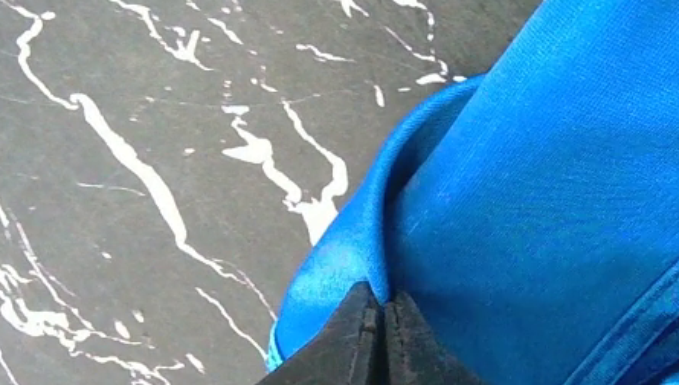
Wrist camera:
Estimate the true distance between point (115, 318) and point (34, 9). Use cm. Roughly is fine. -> 10 cm
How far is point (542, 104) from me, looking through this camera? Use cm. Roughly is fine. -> 12 cm
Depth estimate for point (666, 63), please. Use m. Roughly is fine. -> 0.11 m
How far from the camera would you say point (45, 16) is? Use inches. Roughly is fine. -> 7 in
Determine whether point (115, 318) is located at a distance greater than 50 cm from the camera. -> nope
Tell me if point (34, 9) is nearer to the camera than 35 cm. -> yep
